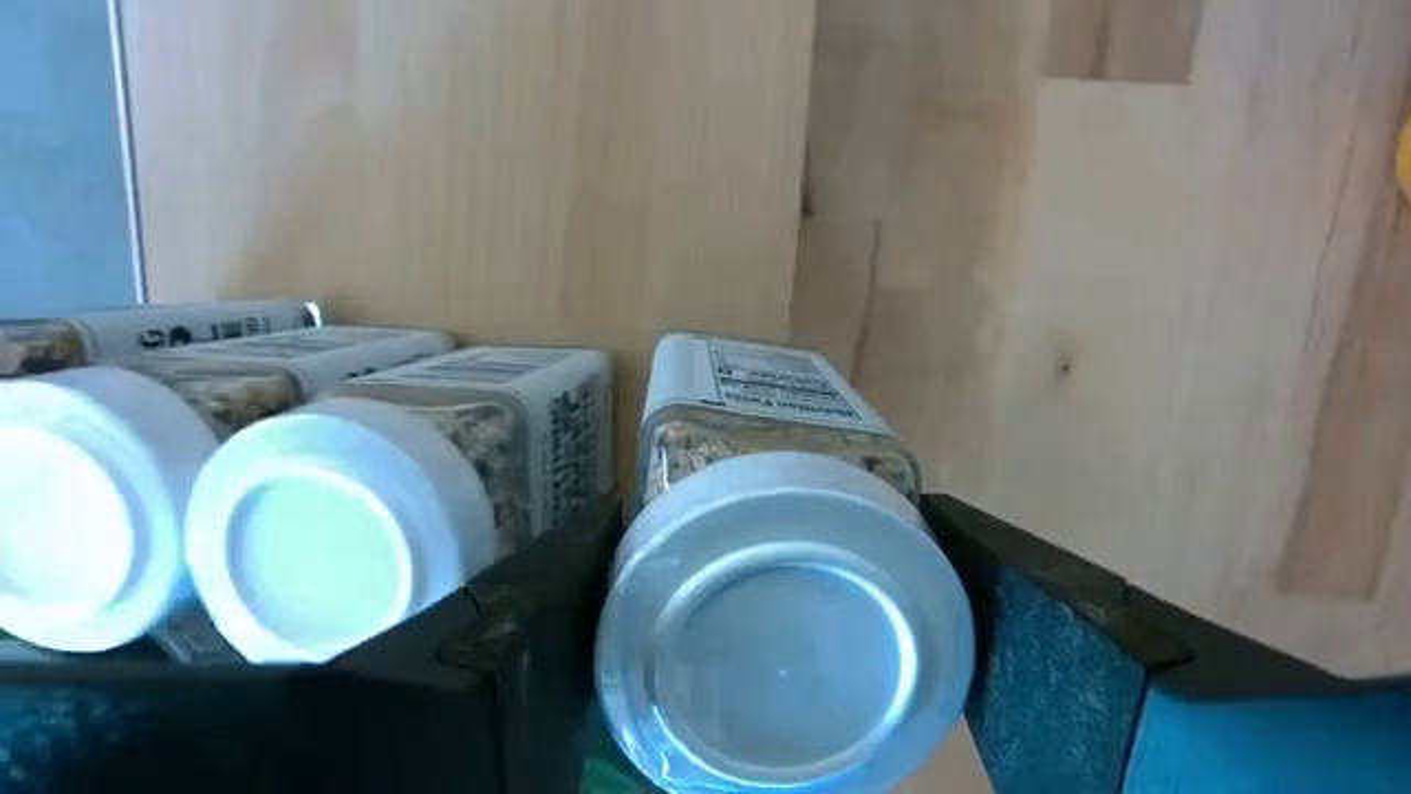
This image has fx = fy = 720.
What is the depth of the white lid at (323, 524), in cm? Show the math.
Physical size: about 4.3 cm
Endpoints: (200, 589), (460, 454)
Apparent size = sqrt((460 - 200)^2 + (589 - 454)^2) = 293 px
Depth = focal length * physical size / apparent size = 720 * 4.3 / 293 = 10.6 cm
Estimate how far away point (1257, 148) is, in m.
0.21
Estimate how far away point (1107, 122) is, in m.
0.22
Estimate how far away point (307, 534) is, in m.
0.10
